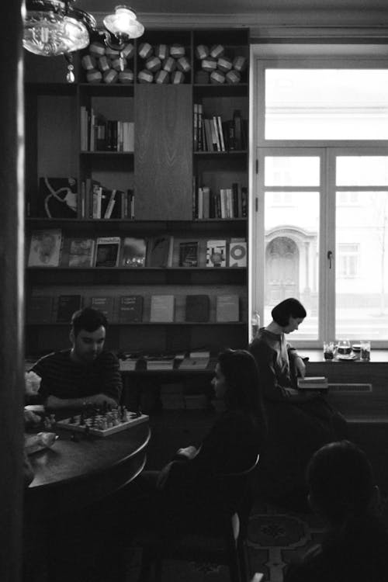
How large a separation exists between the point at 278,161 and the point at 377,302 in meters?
1.47

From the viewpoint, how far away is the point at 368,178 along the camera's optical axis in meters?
4.73

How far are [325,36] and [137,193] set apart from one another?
6.44 ft

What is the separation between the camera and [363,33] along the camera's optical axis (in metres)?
4.40

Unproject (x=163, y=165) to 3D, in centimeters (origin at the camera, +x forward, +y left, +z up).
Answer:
(424, 23, 96)

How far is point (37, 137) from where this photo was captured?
4.52 meters

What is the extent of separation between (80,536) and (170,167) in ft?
8.95

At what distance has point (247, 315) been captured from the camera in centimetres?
429

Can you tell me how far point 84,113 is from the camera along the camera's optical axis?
4.25 metres

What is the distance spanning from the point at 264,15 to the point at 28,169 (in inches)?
88.1

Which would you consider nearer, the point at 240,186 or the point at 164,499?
the point at 164,499

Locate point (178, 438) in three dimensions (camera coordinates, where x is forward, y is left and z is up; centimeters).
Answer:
(396, 11, -105)

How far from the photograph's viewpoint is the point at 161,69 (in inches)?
168

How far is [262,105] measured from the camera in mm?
4730

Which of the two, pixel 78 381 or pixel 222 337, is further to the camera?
pixel 222 337

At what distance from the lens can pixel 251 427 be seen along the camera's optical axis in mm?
2188

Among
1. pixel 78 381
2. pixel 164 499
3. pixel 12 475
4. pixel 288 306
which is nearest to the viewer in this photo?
pixel 12 475

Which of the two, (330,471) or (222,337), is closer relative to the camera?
(330,471)

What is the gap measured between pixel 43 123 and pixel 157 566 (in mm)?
3541

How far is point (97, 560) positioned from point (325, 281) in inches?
119

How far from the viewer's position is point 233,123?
14.0 feet

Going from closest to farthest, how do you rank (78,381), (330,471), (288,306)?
1. (330,471)
2. (78,381)
3. (288,306)

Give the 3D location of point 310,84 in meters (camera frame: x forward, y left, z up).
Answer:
(4.75, -1.00, 1.76)
